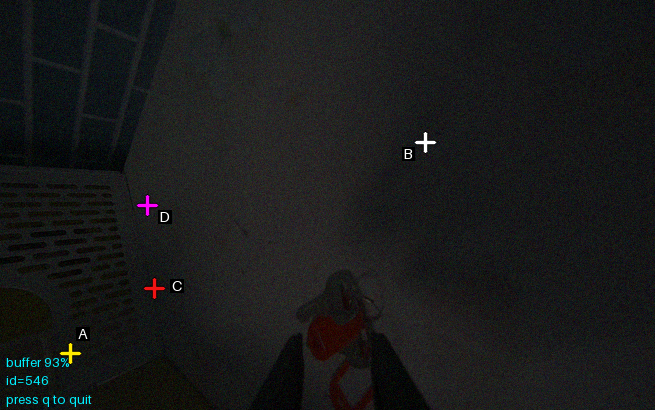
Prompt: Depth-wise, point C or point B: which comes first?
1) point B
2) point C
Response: 1

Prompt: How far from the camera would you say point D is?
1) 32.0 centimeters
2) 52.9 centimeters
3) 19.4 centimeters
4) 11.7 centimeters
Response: 1

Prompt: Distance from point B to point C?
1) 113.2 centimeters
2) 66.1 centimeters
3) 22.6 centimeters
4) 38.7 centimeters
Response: 4

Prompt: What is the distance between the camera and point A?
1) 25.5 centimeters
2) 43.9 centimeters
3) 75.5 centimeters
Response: 1

